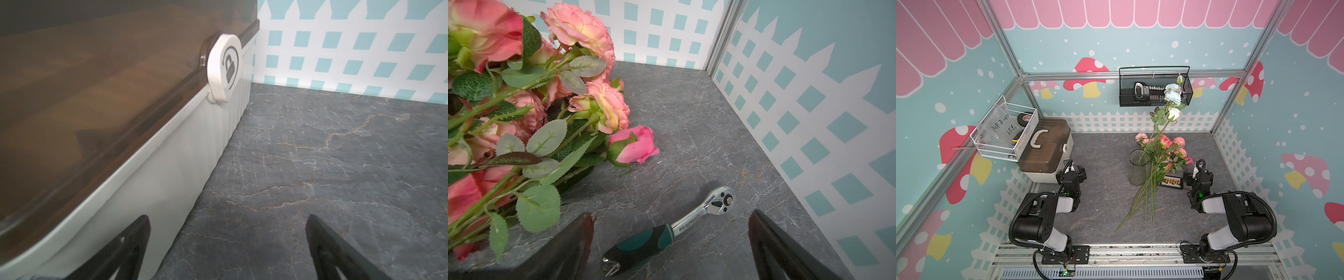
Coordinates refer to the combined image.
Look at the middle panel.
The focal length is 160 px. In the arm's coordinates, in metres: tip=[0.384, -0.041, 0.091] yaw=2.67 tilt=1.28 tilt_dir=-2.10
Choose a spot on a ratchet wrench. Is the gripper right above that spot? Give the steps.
Ratchet wrench: pixel (666, 233)
Spot straight below the gripper: (654, 252)
Error right in the picture ≈ 0.010 m
Error up in the picture ≈ 0.015 m
Picture right, in the arm's axes = (cos(yaw), sin(yaw)) = (cos(2.67), sin(2.67)) = (-0.891, 0.454)
Picture up, in the arm's axes = (-sin(yaw), cos(yaw)) = (-0.454, -0.891)
Move = error right × picture right + error up × picture up = 0.010 × (-0.891, 0.454) + 0.015 × (-0.454, -0.891) = (-0.016, -0.009) m
Goal = tip + move = (0.384, -0.041) + (-0.016, -0.009) = (0.368, -0.050) m
Distance to move = √((-0.016)² + (-0.009)²) = 0.018 m
Lined up (within 0.02 m)? 0.018 < 0.02, so yes
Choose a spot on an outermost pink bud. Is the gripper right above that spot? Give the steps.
Outermost pink bud: pixel (633, 145)
Spot straight below the gripper: (654, 252)
Error right in the picture ≈ -0.035 m
Error up in the picture ≈ 0.091 m
Picture right, in the arm's axes = (cos(yaw), sin(yaw)) = (cos(2.67), sin(2.67)) = (-0.891, 0.454)
Picture up, in the arm's axes = (-sin(yaw), cos(yaw)) = (-0.454, -0.891)
Move = error right × picture right + error up × picture up = -0.035 × (-0.891, 0.454) + 0.091 × (-0.454, -0.891) = (-0.010, -0.097) m
Goal = tip + move = (0.384, -0.041) + (-0.010, -0.097) = (0.374, -0.138) m
Distance to move = √((-0.010)² + (-0.097)²) = 0.098 m
Lined up (within 0.02 m)? 0.098 ≥ 0.02, so no
